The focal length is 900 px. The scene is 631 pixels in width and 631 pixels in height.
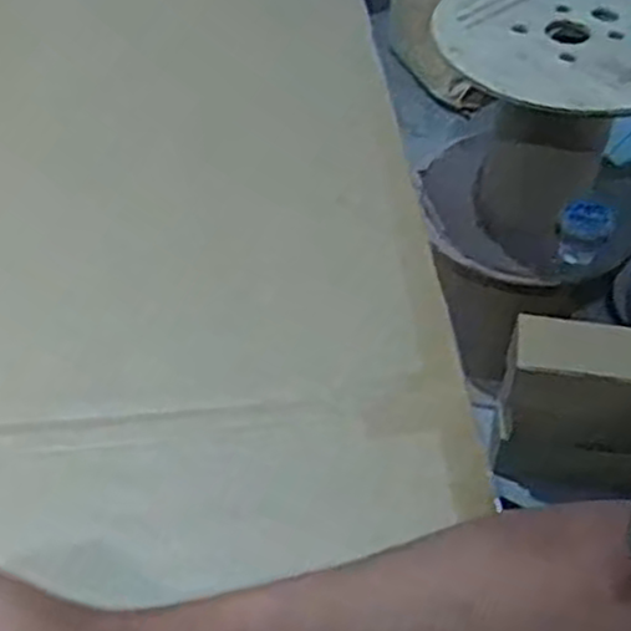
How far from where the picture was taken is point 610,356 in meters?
1.159

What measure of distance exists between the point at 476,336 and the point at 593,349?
0.223 metres

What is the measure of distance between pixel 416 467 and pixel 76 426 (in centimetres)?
20.9

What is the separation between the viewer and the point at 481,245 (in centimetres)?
128.8

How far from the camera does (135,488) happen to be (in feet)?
1.726

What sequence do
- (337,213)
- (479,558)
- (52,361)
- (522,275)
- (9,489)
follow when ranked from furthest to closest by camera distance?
(522,275) > (337,213) > (52,361) > (9,489) > (479,558)

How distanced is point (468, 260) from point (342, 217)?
611 millimetres

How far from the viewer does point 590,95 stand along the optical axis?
1078 millimetres

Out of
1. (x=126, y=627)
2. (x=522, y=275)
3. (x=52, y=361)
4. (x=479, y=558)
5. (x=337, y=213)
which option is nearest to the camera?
(x=126, y=627)

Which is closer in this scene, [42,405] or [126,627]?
[126,627]

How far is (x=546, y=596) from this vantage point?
415 millimetres

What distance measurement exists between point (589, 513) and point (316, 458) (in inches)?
6.75

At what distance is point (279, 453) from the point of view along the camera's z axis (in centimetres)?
54.4

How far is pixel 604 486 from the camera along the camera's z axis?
4.416 feet

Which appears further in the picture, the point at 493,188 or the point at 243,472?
the point at 493,188

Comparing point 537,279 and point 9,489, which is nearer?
point 9,489

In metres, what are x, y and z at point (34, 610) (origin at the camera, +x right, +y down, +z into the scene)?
(-0.110, 0.115, 0.350)

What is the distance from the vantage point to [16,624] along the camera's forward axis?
342 mm

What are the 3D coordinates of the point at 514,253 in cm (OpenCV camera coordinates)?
(29.6, -9.3, 133.7)

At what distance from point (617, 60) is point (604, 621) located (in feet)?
2.883

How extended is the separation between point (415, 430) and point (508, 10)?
2.596ft

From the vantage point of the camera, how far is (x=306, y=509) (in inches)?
20.69

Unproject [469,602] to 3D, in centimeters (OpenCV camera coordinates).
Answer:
(7.0, 13.0, 40.6)
